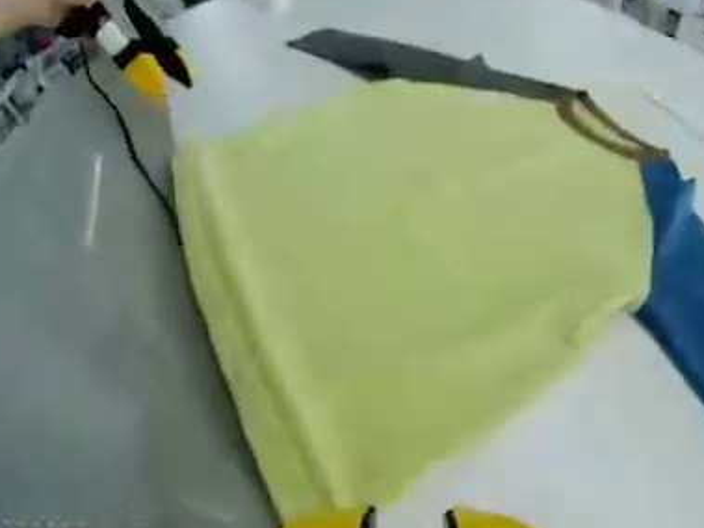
Estimate the camera's range to point (x=290, y=335). In m, please.
0.223 m.

Judging from the image, how far is the shirt near (x=398, y=251) from point (x=552, y=504) in m?
0.174 m.

Give the depth of the shirt near (x=398, y=251) relative to the camera. In m, please.
0.252 m.

From the camera, how far is point (x=552, y=504) in m?
0.142 m.

So which is further, point (x=175, y=471) or point (x=353, y=283)?
Point (x=353, y=283).

Checking: how far is point (x=480, y=434) from my camera right now in m?
0.169 m.

Can you tell how far point (x=296, y=482) is from the camera in m?
0.168 m.

